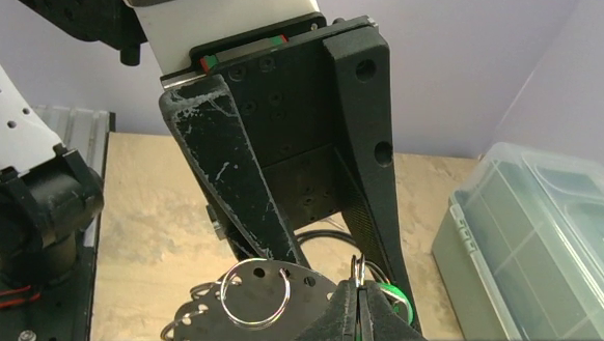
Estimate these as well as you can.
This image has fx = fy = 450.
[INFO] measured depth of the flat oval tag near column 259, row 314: 6.0 inches
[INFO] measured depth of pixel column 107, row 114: 28.9 inches
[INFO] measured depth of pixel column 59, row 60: 26.4 inches
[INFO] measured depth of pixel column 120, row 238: 22.3 inches
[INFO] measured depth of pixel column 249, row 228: 6.3 inches
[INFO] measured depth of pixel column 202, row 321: 5.9 inches
